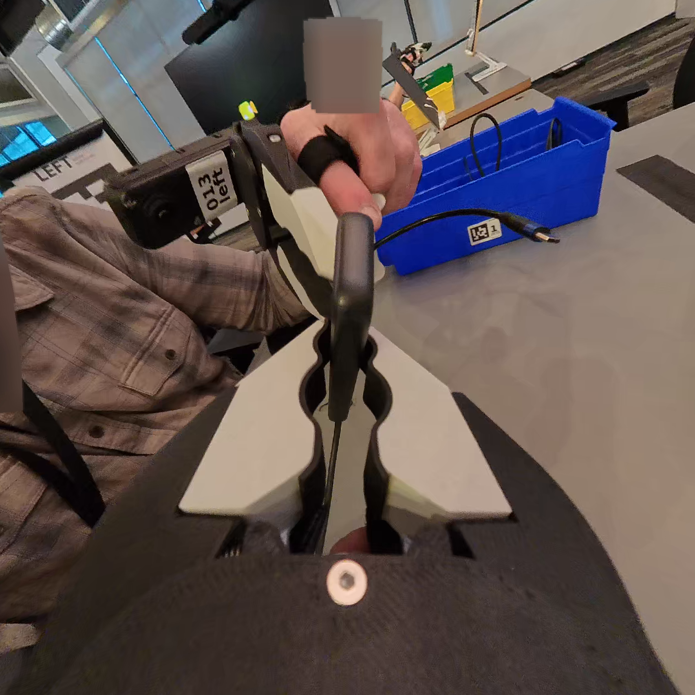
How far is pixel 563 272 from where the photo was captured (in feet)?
1.240

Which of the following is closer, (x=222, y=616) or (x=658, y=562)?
(x=222, y=616)

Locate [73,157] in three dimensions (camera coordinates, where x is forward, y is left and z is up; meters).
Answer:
(0.699, 0.577, 0.397)

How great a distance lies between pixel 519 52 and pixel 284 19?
8.969ft

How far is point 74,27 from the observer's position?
11.997 feet

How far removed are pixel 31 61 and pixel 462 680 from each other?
6554mm

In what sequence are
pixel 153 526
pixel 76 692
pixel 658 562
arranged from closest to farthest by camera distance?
pixel 76 692 → pixel 153 526 → pixel 658 562

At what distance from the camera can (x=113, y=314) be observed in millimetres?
367

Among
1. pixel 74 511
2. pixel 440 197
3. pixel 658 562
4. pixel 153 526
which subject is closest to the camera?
pixel 153 526

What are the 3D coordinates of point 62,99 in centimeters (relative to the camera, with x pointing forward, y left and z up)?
(429.0, 365.5, 316.5)

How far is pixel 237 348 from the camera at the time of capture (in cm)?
65.7

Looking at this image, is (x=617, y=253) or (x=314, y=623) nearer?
(x=314, y=623)

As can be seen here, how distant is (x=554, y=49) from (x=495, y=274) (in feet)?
16.843

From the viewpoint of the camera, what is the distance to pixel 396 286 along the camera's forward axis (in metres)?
0.516

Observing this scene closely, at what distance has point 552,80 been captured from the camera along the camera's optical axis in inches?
152.30

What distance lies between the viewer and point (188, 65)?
10.465ft

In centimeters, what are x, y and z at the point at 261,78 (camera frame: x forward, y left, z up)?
(314.3, 81.2, 249.3)

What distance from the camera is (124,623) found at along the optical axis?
0.143ft

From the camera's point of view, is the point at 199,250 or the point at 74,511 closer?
the point at 74,511

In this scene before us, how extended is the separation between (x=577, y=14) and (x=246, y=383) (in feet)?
18.237

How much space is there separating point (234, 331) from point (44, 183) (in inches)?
18.97

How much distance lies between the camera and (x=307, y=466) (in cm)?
7.1

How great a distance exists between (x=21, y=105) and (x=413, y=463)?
6.513m
